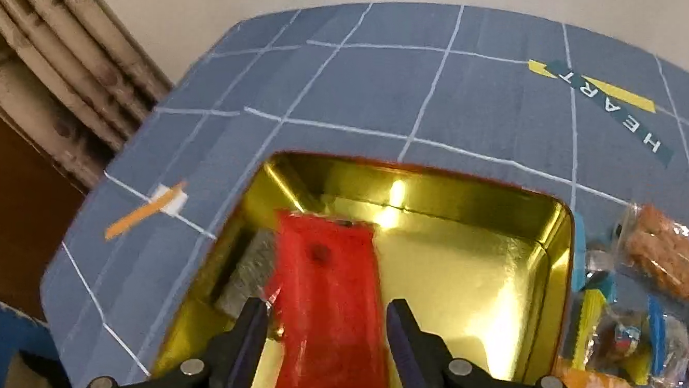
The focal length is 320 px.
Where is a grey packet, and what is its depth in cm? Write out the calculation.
Position in the image: (248, 278)
Edge pixels: (229, 317), (273, 236)
Size in pixels = sqrt((273 - 229)**2 + (317 - 236)**2) = 92 px
Actual size ~ 5.5 cm
Distance from the camera = focal length * actual size / size in pixels = 320 * 5.5 / 92 = 19.1 cm
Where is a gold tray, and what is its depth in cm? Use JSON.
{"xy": [497, 267], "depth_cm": 15.7}
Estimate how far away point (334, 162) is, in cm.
17.6
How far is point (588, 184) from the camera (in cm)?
15.7
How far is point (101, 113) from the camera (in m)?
0.739
